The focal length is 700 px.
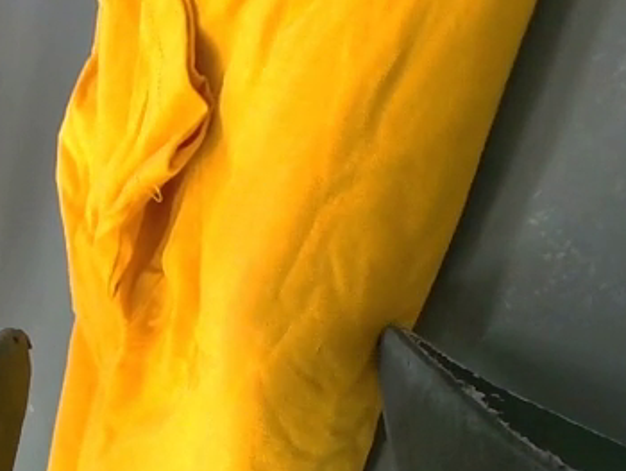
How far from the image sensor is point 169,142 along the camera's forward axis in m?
0.194

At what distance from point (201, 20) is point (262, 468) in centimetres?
11.7

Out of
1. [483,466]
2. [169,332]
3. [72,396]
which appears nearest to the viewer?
[483,466]

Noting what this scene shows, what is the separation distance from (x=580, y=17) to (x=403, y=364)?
7.0 cm

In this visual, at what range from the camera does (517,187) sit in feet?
0.467

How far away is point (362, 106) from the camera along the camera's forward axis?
5.47 inches

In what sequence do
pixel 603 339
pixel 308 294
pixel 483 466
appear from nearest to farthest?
1. pixel 483 466
2. pixel 603 339
3. pixel 308 294

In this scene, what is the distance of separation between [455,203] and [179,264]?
9.7 cm

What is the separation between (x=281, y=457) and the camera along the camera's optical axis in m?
0.156

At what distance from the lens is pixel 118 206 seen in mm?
206

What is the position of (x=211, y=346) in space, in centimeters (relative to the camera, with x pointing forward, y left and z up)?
(17.7, 2.6, -2.8)

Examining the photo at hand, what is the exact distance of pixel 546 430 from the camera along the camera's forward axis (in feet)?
0.313

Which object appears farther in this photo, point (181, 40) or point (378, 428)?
point (181, 40)

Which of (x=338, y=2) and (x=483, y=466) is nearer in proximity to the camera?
(x=483, y=466)

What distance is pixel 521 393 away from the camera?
0.463 ft

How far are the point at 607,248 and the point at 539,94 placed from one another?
3.2cm

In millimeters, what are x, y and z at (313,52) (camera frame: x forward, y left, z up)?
(147, 0, 38)

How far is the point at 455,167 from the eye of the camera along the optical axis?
0.138 metres

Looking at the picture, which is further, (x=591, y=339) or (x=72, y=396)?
(x=72, y=396)

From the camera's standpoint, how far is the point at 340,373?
150 millimetres

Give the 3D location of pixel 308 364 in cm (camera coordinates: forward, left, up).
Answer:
(15.0, 0.1, -2.7)

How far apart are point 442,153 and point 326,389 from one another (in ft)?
0.180

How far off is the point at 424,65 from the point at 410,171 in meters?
0.020
